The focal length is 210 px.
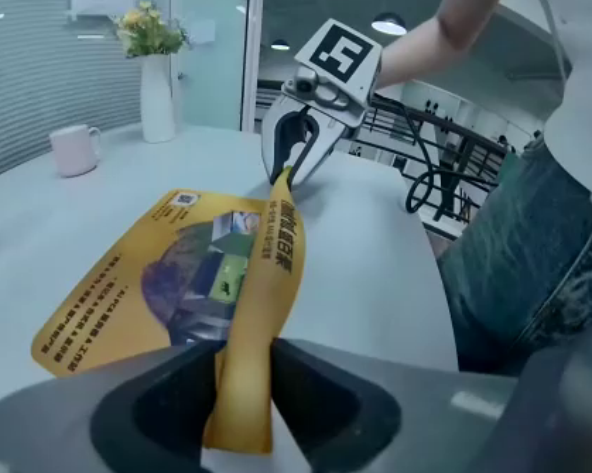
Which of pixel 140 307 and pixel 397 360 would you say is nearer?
pixel 140 307

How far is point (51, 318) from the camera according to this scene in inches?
3.72

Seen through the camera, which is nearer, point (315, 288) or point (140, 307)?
point (140, 307)

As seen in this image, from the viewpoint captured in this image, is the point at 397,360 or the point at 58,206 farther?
the point at 58,206

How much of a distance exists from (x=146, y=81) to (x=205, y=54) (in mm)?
1567

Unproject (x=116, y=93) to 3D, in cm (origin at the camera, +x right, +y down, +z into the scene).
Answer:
(-75.8, -66.7, 62.7)

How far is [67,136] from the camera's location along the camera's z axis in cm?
22.3

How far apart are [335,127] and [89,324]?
315 mm

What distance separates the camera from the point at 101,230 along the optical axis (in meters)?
0.186

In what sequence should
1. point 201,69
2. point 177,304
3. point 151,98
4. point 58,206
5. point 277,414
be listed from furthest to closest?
point 201,69, point 151,98, point 58,206, point 177,304, point 277,414

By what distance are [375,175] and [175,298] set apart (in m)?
0.506

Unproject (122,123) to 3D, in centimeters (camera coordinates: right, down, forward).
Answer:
(-78.9, -55.9, 72.0)

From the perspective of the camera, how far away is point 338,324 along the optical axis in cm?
17.7

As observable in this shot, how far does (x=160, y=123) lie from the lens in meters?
0.450

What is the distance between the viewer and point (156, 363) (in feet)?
0.189

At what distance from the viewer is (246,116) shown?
1.815m

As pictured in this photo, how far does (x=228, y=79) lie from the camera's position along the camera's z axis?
1.552 metres

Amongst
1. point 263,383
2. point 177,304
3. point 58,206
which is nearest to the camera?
point 263,383

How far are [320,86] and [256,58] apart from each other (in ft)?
6.379

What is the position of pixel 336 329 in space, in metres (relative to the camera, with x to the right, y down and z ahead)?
(0.036, 0.076, 0.172)

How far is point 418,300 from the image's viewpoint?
0.222 m

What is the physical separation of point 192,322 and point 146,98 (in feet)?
1.903

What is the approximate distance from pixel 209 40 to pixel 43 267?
209.7 centimetres
